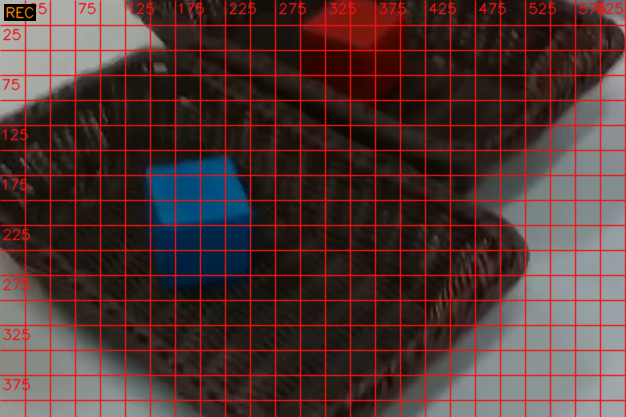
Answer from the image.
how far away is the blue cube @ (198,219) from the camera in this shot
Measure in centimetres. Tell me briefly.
Close to 51.3 centimetres.
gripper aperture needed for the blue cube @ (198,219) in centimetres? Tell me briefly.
5.7 centimetres
